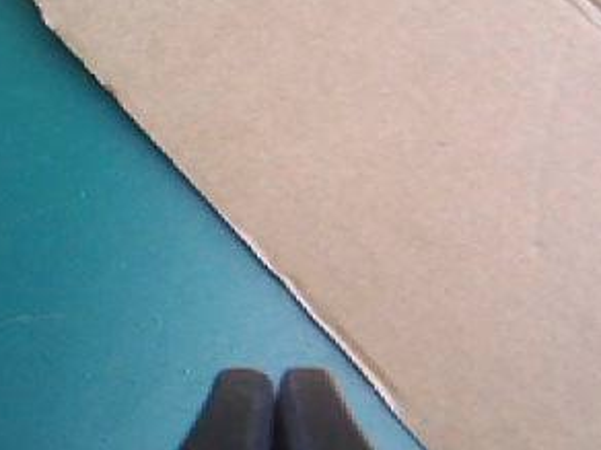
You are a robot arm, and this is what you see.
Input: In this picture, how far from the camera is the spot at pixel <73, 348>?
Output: About 24.9 centimeters.
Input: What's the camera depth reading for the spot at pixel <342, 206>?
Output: The depth is 25.5 centimeters.
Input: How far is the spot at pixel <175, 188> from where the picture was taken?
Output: 26.1 centimeters from the camera.
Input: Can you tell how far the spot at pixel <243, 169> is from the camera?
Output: It's about 25.9 centimeters away.
